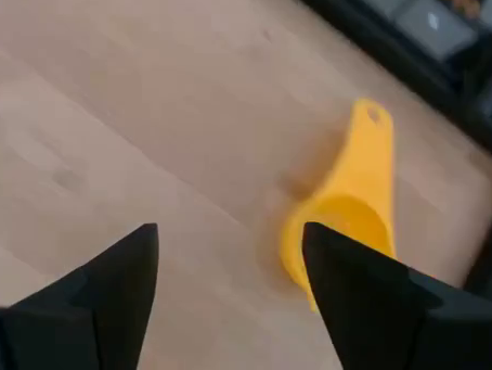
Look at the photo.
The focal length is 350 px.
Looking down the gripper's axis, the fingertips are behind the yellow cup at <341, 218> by 9 cm.
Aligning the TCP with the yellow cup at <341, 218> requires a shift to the right.
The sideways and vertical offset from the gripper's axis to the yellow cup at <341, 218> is 7 cm right and 4 cm down.
